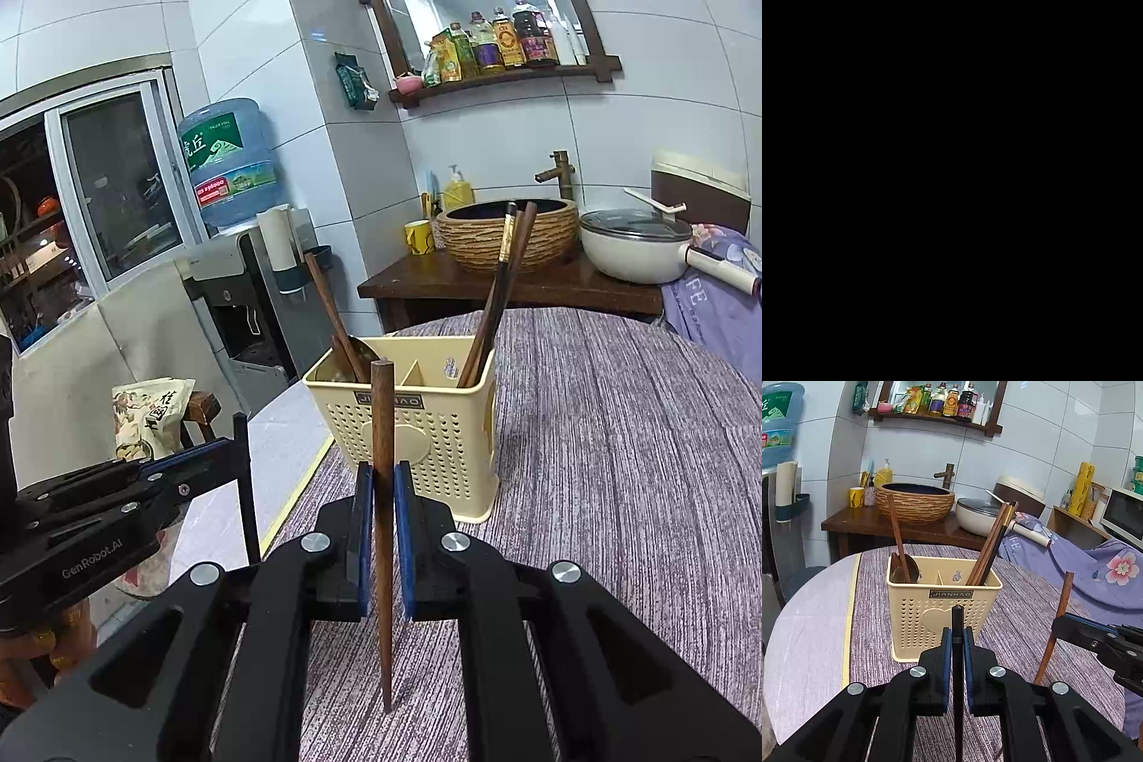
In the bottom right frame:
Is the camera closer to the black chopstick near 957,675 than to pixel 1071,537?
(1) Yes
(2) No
(1) Yes
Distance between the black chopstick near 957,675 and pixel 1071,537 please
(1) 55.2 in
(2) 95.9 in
(1) 55.2 in
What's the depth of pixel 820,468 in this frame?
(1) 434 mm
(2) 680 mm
(2) 680 mm
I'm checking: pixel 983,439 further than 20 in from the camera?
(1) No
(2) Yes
(2) Yes
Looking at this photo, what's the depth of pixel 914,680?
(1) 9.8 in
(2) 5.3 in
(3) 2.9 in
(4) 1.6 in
(3) 2.9 in
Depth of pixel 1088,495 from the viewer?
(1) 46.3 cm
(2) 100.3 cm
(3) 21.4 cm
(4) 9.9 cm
(2) 100.3 cm
